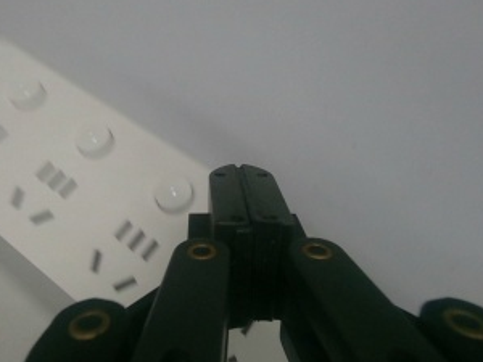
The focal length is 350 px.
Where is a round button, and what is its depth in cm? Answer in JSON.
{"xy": [174, 193], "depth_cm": 12.7}
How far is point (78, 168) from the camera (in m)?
0.133
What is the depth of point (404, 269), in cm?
14.6
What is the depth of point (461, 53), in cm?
19.5
